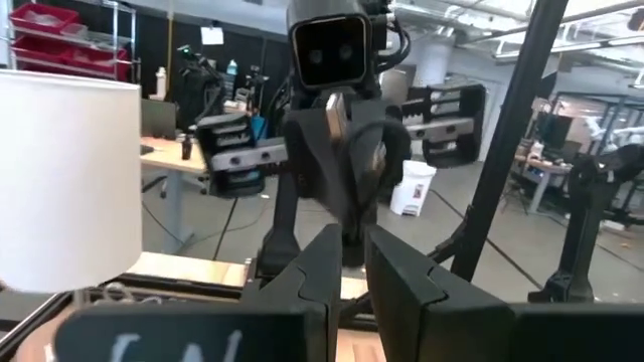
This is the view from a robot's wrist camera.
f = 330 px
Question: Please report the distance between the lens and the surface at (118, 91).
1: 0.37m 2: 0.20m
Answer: 1: 0.37m

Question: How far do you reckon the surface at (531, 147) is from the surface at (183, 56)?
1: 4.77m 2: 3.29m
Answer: 1: 4.77m

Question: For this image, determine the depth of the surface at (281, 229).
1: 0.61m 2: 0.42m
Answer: 1: 0.61m

